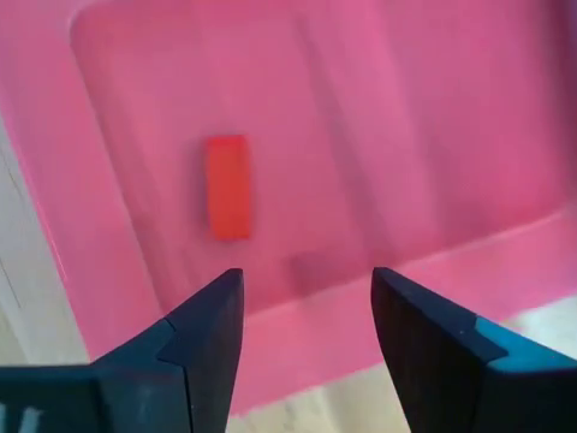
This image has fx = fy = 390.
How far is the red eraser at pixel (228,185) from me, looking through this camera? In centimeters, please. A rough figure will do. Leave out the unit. 19
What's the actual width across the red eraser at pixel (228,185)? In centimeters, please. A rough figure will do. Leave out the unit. 2
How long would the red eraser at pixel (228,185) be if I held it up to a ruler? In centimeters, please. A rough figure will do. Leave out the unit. 5
